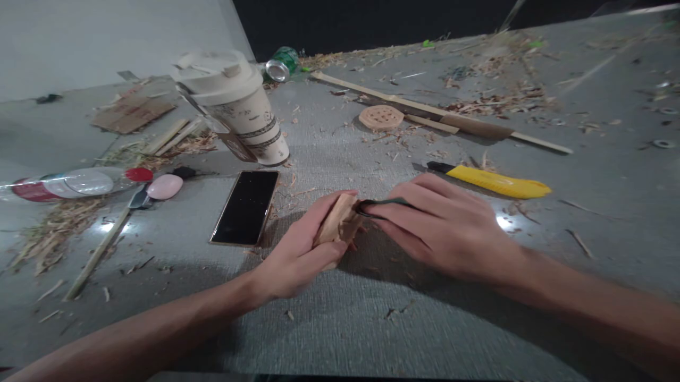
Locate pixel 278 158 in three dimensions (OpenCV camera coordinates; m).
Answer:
(-0.109, -0.075, 0.279)

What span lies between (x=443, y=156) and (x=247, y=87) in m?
0.32

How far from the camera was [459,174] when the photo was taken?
276 millimetres

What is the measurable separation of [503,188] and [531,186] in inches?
1.38

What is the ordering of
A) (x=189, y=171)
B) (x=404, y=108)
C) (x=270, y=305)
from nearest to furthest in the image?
(x=270, y=305), (x=189, y=171), (x=404, y=108)

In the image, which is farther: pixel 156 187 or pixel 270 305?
pixel 156 187

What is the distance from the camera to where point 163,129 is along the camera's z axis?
14.38 inches

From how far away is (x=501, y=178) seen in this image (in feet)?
0.88

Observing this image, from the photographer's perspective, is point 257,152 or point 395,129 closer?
point 257,152

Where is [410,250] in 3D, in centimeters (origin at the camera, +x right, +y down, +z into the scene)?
(6.2, 7.2, 16.1)

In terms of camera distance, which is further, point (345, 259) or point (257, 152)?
point (257, 152)

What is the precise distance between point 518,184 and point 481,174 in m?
0.05

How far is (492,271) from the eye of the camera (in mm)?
141

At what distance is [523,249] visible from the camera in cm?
17.2

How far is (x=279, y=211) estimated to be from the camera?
257 millimetres

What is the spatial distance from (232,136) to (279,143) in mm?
70

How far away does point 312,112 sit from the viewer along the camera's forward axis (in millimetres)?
384

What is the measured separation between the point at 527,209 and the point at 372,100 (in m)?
0.38

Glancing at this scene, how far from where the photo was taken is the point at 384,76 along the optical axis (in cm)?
44.9

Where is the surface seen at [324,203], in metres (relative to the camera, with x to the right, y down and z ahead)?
(-0.017, 0.018, 0.176)

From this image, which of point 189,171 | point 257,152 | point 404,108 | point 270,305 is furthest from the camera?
point 404,108

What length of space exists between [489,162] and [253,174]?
0.39m

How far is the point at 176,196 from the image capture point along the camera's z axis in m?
0.27
